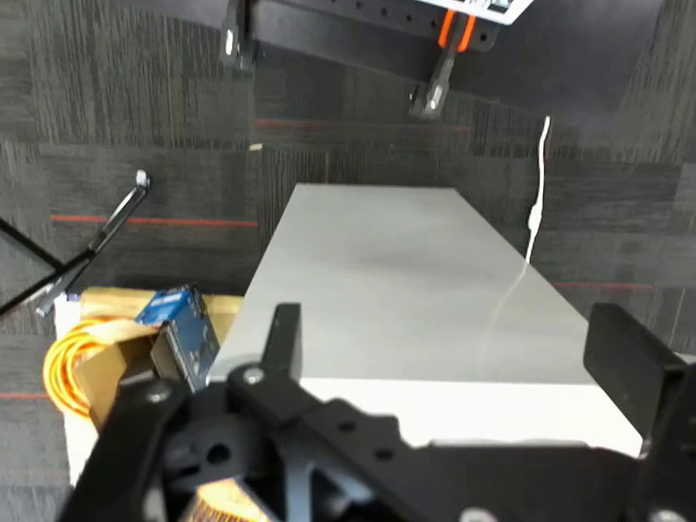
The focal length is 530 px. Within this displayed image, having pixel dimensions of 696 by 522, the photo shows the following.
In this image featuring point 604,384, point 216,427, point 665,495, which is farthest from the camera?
point 604,384

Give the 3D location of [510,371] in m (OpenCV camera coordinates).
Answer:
(0.170, 0.116, 0.561)

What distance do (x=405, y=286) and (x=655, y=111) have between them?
3.583 feet

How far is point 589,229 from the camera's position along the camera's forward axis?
1557 millimetres

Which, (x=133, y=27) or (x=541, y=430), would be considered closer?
(x=541, y=430)

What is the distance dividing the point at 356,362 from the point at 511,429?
0.180 m

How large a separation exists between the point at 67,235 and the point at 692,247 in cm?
182.5

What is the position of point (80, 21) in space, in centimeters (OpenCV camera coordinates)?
(-68.0, -60.8, 134.4)

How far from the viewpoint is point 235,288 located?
1.589 metres

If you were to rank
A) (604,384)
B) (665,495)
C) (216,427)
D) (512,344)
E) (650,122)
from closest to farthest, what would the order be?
(665,495) < (216,427) < (604,384) < (512,344) < (650,122)

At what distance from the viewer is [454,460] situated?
8.7 cm

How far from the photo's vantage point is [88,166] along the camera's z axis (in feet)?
4.800

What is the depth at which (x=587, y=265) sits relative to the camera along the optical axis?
5.236 feet

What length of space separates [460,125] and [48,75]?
109.8 centimetres

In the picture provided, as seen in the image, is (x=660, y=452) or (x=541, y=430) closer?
(x=660, y=452)

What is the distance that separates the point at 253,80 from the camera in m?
1.397

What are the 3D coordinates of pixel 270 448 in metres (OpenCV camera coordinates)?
(-0.016, 0.038, 0.109)

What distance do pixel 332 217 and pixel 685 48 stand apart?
1.044 meters

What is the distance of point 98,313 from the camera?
1358mm

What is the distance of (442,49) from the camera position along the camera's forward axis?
0.608m

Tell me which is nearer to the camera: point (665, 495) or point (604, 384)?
point (665, 495)

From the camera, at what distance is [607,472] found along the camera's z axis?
0.089 metres

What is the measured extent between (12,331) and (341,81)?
1.248m
